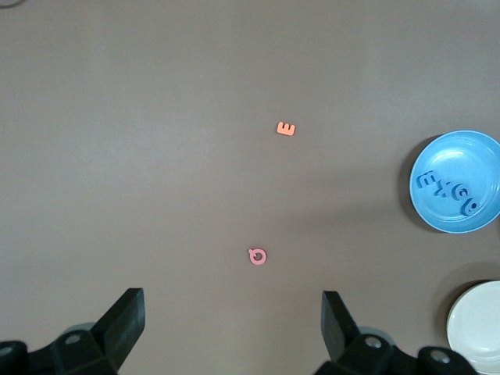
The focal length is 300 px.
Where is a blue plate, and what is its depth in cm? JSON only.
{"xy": [455, 172], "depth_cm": 59.3}
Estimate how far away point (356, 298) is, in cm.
62.6
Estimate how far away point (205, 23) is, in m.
0.57
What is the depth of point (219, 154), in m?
0.60
